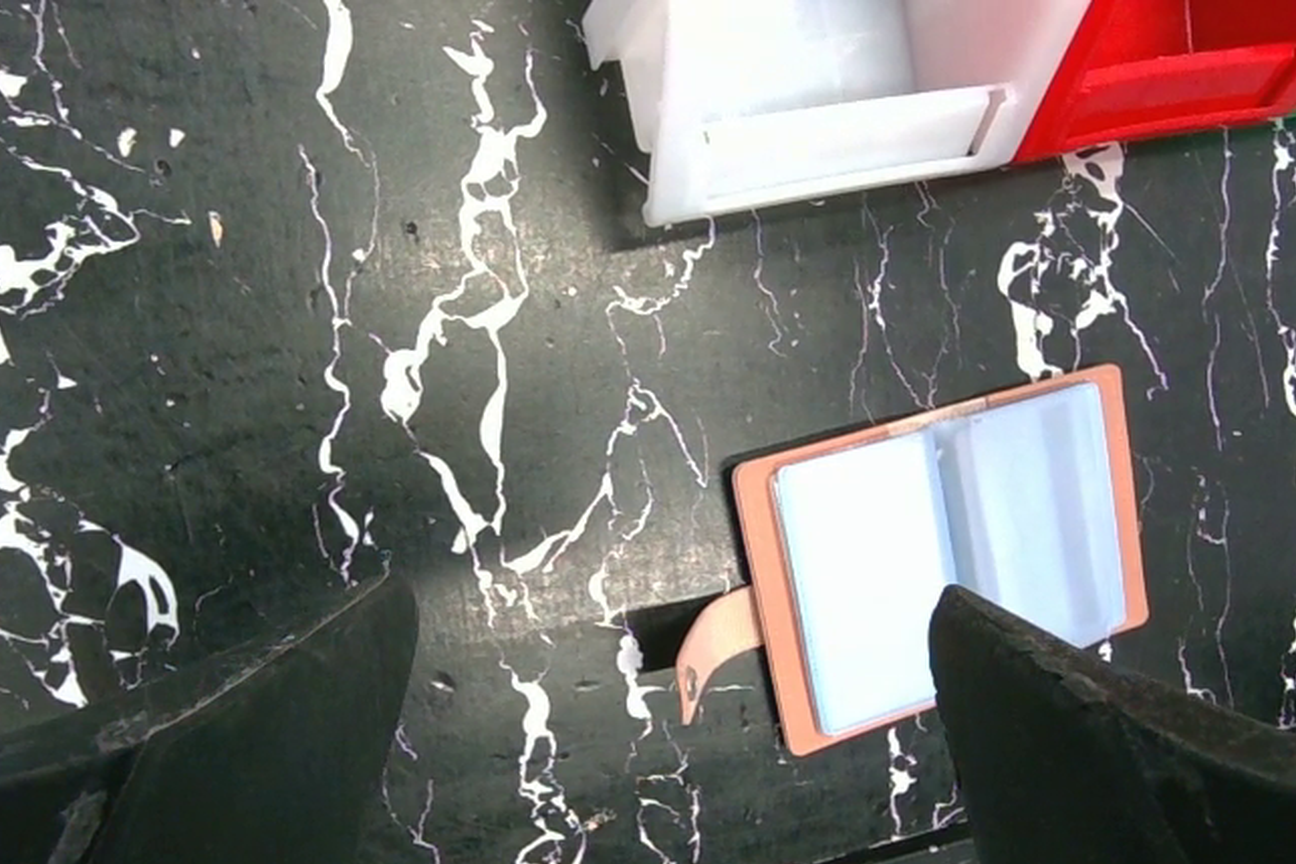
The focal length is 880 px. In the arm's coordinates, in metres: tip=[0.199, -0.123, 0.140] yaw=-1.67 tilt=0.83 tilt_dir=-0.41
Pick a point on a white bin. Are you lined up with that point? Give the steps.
White bin: at (847, 119)
Where the gripper would land if lowered vertically: (540, 510)
Offset right in the image ≈ 0.077 m
Offset up in the image ≈ 0.110 m
Image right, in the arm's axes = (cos(yaw), sin(yaw)) = (cos(-1.67), sin(-1.67)) = (-0.099, -0.995)
Image up, in the arm's axes = (-sin(yaw), cos(yaw)) = (0.995, -0.099)
Move = offset right × image right + offset up × image up = 0.077 × (-0.099, -0.995) + 0.110 × (0.995, -0.099) = (0.102, -0.088) m
New position = tip + move = (0.199, -0.123) + (0.102, -0.088) = (0.301, -0.211) m
Length of the move = √(0.102² + (-0.088)²) = 0.135 m
Lined up (within 0.02 m)? 0.135 ≥ 0.02, so no
